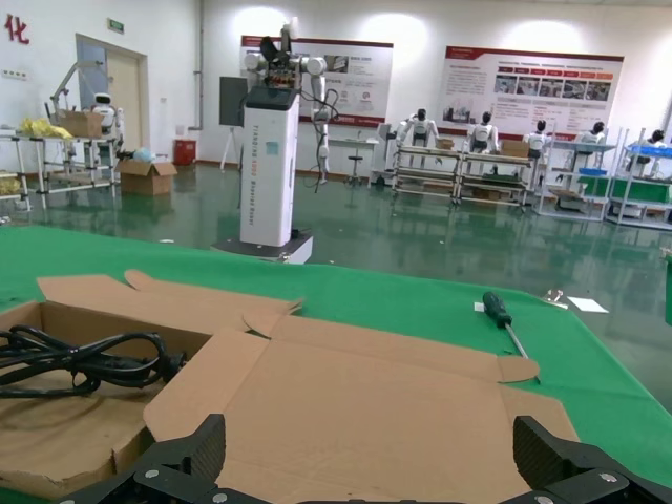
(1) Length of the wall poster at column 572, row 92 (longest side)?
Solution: 2.525 meters.
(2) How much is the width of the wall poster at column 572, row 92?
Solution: 1.174 meters.
